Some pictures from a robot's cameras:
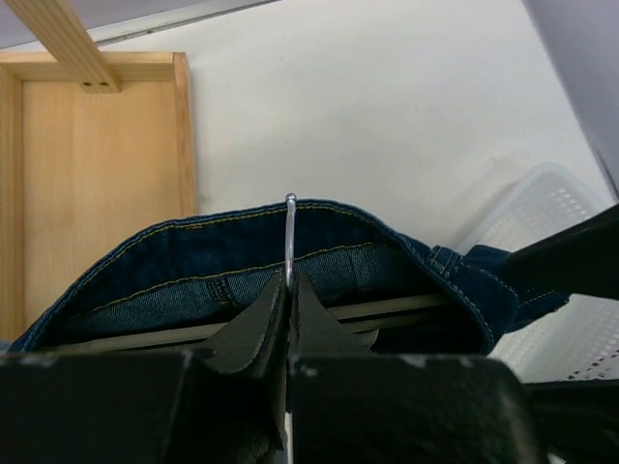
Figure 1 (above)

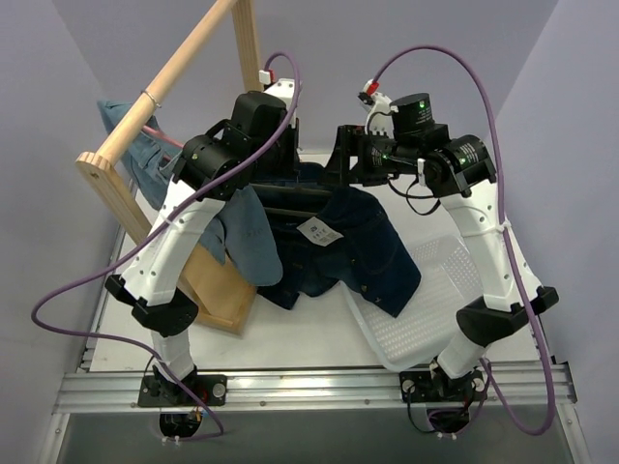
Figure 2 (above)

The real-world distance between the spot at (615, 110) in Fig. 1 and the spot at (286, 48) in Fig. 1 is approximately 546 mm.
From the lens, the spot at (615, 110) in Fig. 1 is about 618 mm away.
